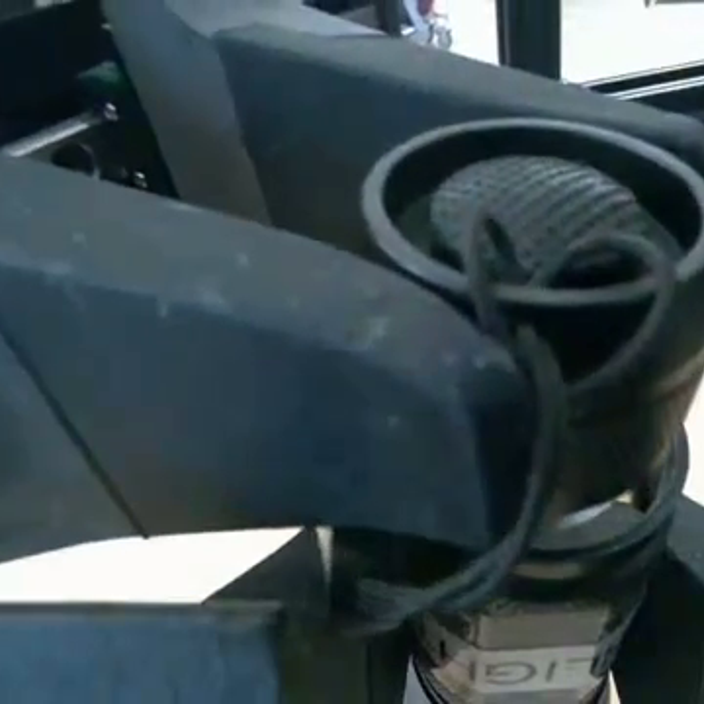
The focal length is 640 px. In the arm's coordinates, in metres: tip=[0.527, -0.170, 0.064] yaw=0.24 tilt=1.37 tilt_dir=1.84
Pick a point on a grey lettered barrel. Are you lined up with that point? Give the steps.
Grey lettered barrel: pixel (495, 671)
Going straight down, the gripper lands: below the picture
Offset right in the picture ≈ -0.004 m
Offset up in the picture ≈ -0.040 m, after correcting for the viewing angle (in raw pixels, the point is above the landing spot)
Picture right, in the arm's axes = (cos(yaw), sin(yaw)) = (cos(0.24), sin(0.24)) = (0.971, 0.238)
Picture up, in the arm's axes = (-sin(yaw), cos(yaw)) = (-0.238, 0.971)
Move = offset right × picture right + offset up × picture up = -0.004 × (0.971, 0.238) + (-0.040) × (-0.238, 0.971) = (0.006, -0.040) m
Goal = tip + move = (0.527, -0.170) + (0.006, -0.040) = (0.533, -0.210) m
Distance to move = √(0.006² + (-0.040)²) = 0.040 m
Lined up (within 0.02 m)? 0.040 ≥ 0.02, so no
